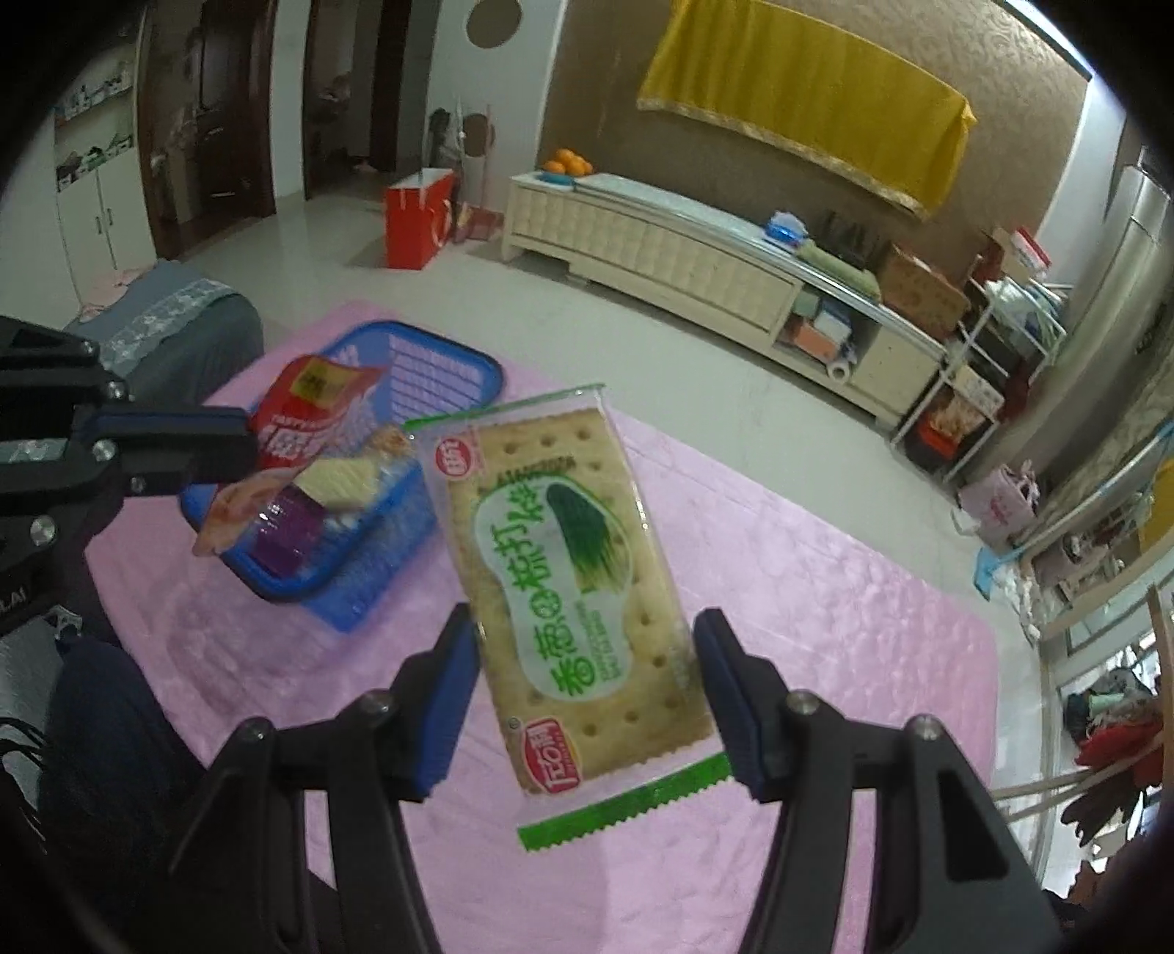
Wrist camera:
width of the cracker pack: 2 inches
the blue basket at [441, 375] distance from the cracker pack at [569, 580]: 13 inches
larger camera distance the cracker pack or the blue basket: The blue basket
